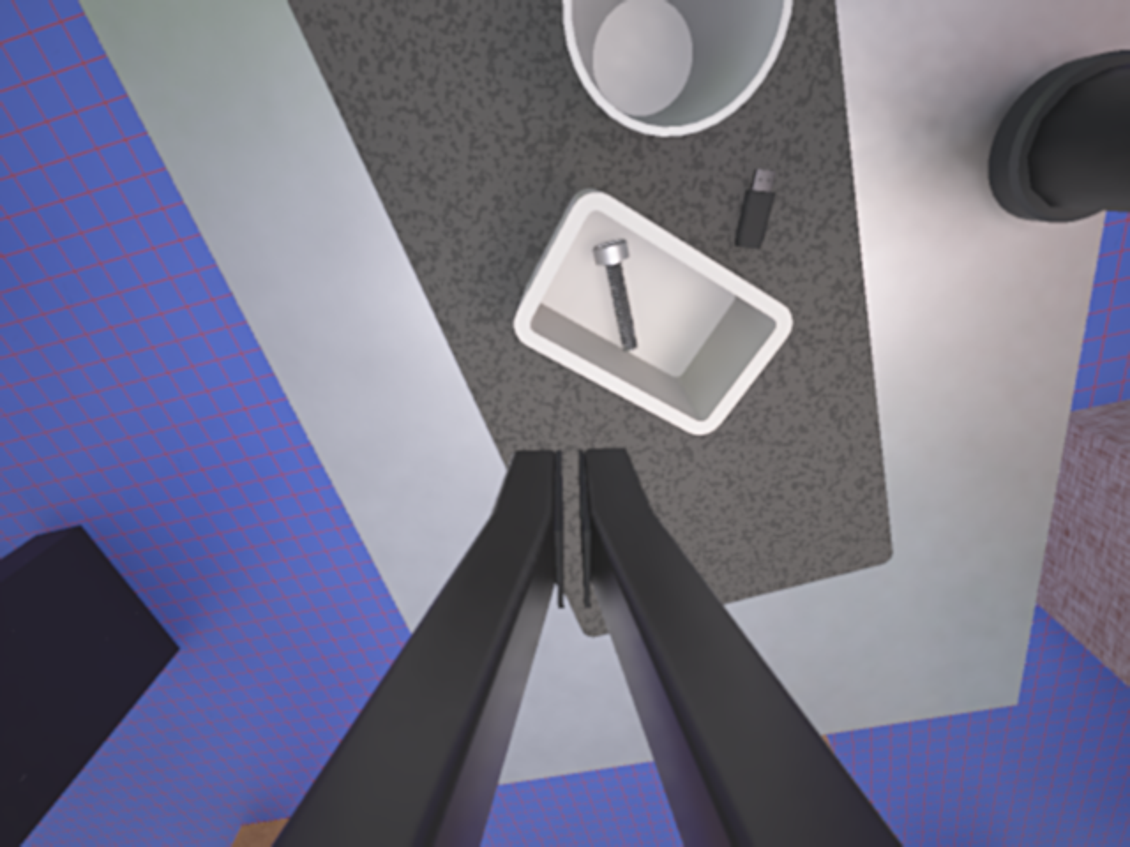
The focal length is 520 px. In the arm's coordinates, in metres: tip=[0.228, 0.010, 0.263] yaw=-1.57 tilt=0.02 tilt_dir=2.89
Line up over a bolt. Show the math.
Bolt: pixel (618, 288)
Spot straight below the gripper: (567, 273)
Gap right in the picture ≈ 0.033 m
Gap up in the picture ≈ -0.008 m
Picture right, in the arm's axes = (cos(yaw), sin(yaw)) = (cos(-1.57), sin(-1.57)) = (0.001, -1.000)
Picture up, in the arm's axes = (-sin(yaw), cos(yaw)) = (1.000, 0.001)
Move = gap right × picture right + gap up × picture up = 0.033 × (0.001, -1.000) + (-0.008) × (1.000, 0.001) = (-0.008, -0.033) m
Target = tip + move = (0.228, 0.010) + (-0.008, -0.033) = (0.220, -0.023) m
Distance to move = √((-0.008)² + (-0.033)²) = 0.034 m
Lined up before moving (within 0.02 m)? 0.034 ≥ 0.02, so no
